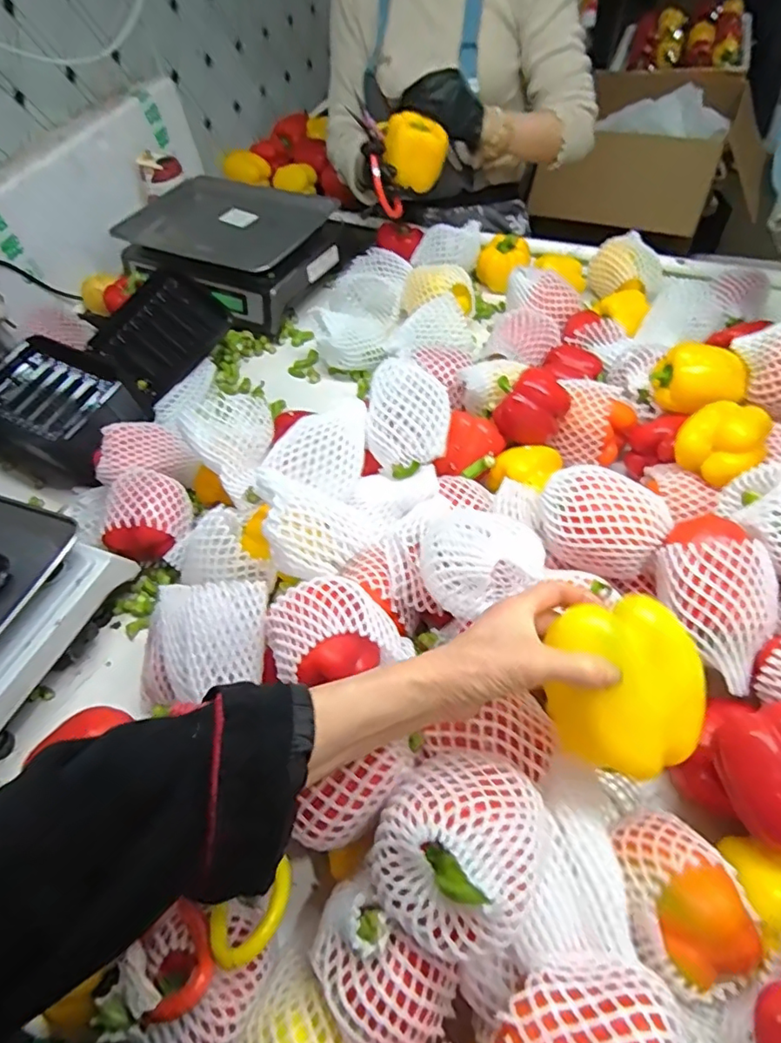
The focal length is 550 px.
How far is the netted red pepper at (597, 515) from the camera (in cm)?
50.5
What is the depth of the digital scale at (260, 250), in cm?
95.4
